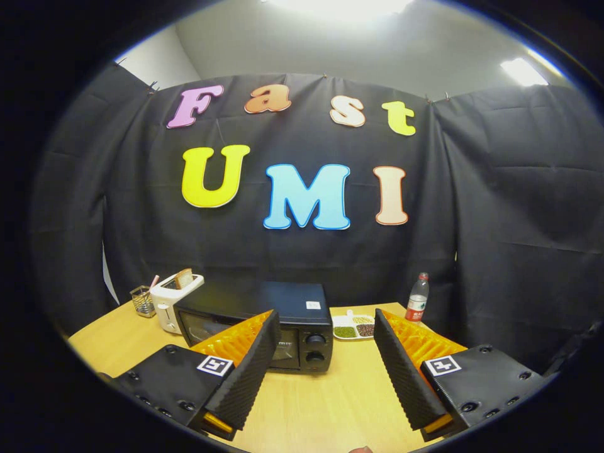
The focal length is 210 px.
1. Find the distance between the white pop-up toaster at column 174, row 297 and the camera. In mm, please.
451 millimetres.
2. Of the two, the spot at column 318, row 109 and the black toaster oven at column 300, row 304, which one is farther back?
the spot at column 318, row 109
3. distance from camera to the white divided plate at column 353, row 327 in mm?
533 millimetres or so.
